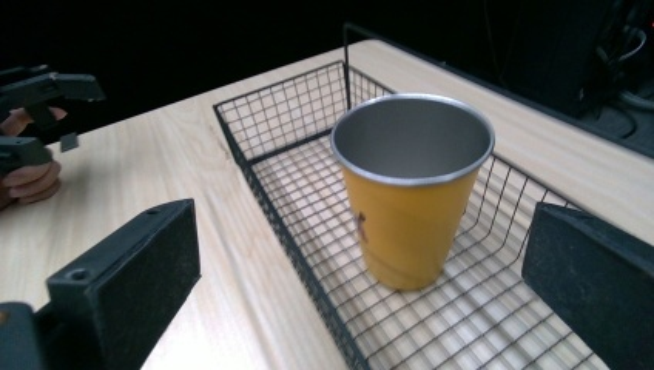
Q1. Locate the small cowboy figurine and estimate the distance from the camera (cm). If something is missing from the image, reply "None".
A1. None

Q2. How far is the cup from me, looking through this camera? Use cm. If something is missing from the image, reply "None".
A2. Around 15 centimetres.

